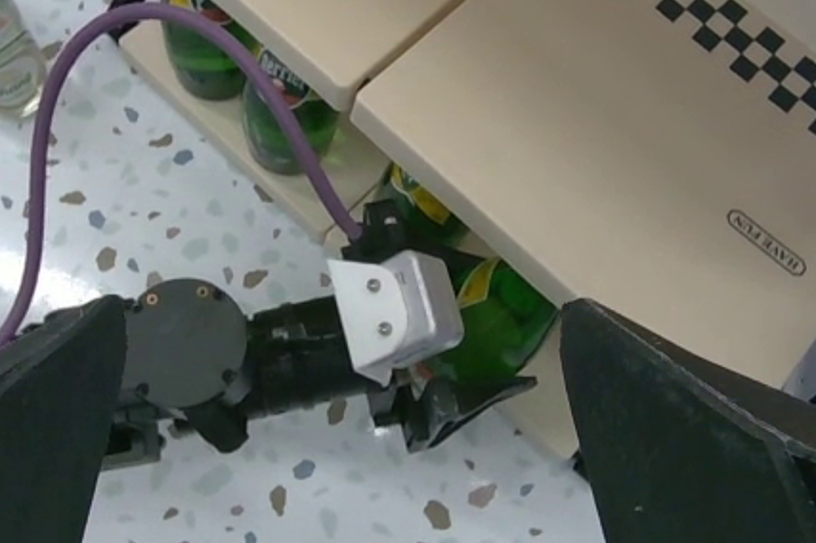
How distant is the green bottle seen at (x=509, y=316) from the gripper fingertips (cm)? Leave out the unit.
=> 28.1
